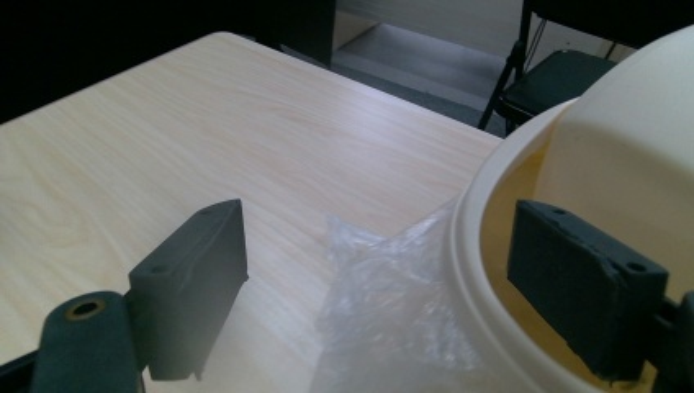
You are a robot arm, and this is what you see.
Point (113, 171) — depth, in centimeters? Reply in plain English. Roughly 36.0 cm from the viewpoint.
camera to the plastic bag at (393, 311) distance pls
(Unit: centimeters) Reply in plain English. Estimated at 15.1 cm.
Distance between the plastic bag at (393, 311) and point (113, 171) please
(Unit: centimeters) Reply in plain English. It's about 33.9 cm.
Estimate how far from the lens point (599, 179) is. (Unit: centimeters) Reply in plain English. Its depth is about 11.9 cm.
